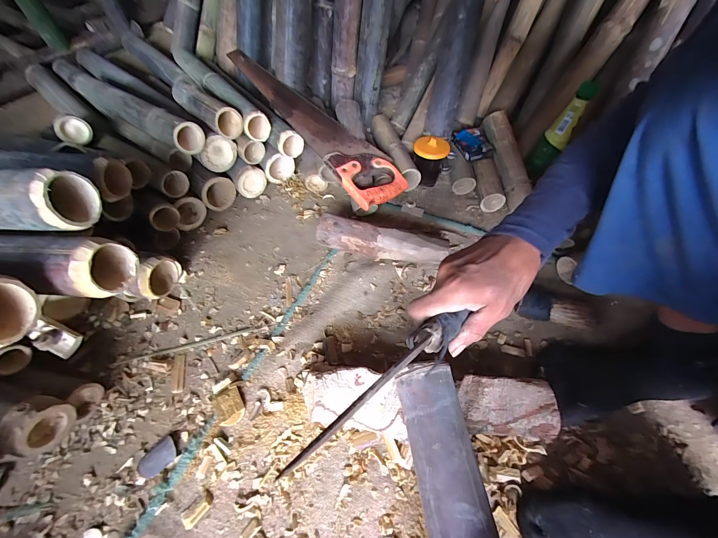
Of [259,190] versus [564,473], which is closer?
[564,473]

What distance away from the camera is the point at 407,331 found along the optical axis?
0.52m

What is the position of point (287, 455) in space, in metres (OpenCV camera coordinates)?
(-0.099, 0.259, 0.421)

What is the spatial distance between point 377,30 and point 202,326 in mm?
744

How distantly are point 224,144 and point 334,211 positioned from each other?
25.9 centimetres

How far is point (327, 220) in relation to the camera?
0.57 meters

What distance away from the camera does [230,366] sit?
0.49 meters

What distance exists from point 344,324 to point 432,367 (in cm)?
19.8

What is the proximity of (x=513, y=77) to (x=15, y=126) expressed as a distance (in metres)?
1.40

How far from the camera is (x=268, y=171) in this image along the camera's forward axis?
2.225 feet

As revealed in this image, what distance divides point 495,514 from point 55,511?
1.852ft

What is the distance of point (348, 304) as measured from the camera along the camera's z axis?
0.54 metres

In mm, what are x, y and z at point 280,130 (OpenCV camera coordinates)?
(-161, -282, 618)

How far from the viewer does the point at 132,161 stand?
1.730ft

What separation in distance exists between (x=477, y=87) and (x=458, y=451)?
0.94 meters

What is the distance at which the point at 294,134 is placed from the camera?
61.2 cm

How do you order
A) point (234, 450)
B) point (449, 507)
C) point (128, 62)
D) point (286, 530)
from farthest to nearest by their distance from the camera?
point (128, 62), point (234, 450), point (286, 530), point (449, 507)

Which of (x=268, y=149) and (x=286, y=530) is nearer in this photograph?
(x=286, y=530)

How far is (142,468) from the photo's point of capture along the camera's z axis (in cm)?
41.1

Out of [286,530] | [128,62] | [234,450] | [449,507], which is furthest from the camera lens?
[128,62]

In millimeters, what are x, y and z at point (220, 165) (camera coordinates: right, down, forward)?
(-286, -215, 628)

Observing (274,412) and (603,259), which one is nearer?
(603,259)

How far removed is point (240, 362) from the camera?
49.6 cm
